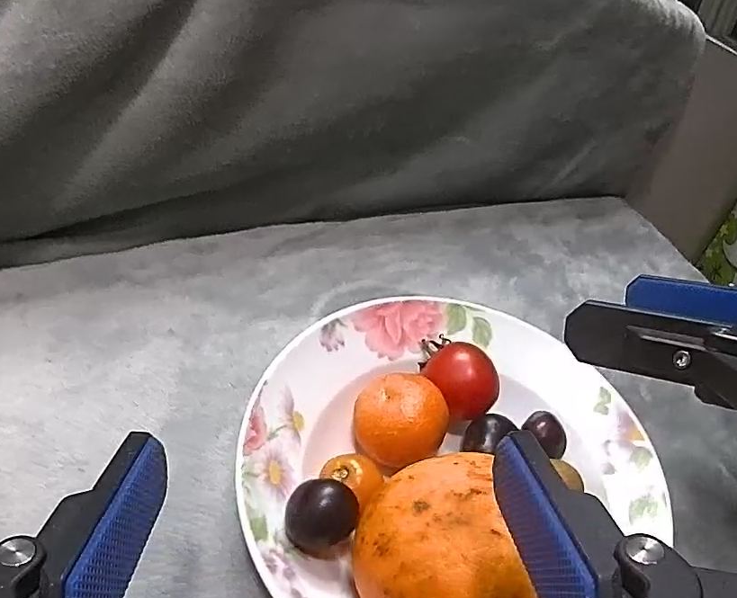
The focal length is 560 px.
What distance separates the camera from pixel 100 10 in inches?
7.24

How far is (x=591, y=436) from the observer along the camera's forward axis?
23.5cm

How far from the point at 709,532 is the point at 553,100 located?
0.296 m

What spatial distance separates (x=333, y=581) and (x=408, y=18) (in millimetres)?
263

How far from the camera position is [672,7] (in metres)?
0.365

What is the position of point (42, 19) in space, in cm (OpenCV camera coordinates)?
(-13.1, -11.5, 17.5)

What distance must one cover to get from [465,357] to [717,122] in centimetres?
50.9

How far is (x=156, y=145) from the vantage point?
0.239 metres

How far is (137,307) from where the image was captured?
245 mm

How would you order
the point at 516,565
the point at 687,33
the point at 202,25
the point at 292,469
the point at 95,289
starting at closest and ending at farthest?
1. the point at 516,565
2. the point at 292,469
3. the point at 202,25
4. the point at 95,289
5. the point at 687,33

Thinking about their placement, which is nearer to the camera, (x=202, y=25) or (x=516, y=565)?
(x=516, y=565)

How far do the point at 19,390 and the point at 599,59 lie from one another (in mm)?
411

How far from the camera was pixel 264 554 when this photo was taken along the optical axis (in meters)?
0.154

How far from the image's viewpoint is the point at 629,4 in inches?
12.98

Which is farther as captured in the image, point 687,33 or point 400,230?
point 687,33

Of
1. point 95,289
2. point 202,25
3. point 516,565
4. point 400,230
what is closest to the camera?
point 516,565

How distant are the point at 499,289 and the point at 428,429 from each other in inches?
5.88

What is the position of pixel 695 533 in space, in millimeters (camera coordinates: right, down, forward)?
(165, 116, 223)

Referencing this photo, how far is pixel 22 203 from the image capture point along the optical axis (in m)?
0.229

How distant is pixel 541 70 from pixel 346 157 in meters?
0.150

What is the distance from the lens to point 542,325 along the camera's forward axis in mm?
317

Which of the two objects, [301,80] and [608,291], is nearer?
[301,80]

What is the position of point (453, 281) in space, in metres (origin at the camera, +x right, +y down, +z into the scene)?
(0.051, -0.011, 0.326)
